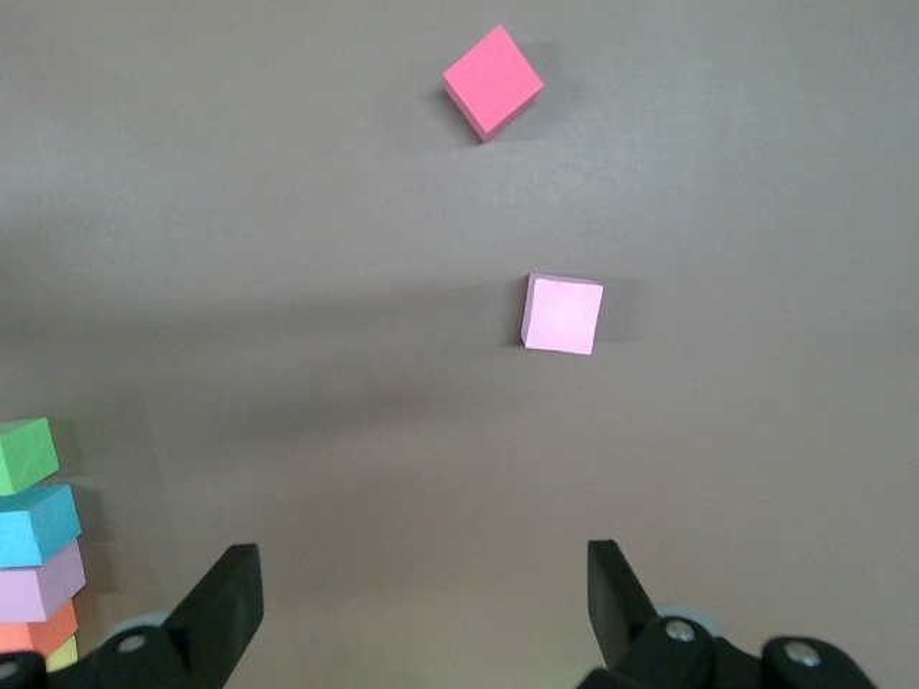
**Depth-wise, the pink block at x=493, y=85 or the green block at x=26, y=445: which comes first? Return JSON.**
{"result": "pink block"}

